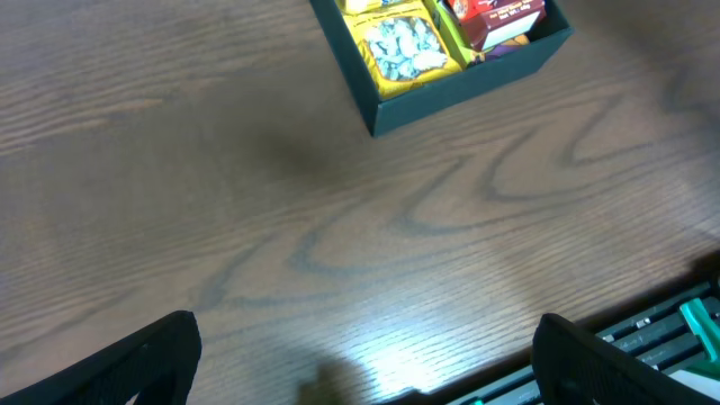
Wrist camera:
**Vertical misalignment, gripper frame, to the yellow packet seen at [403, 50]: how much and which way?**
4.9 cm up

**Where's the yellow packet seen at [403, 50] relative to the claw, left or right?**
right

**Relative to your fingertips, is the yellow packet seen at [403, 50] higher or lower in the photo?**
higher

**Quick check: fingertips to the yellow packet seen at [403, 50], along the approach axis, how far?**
~33.0 cm

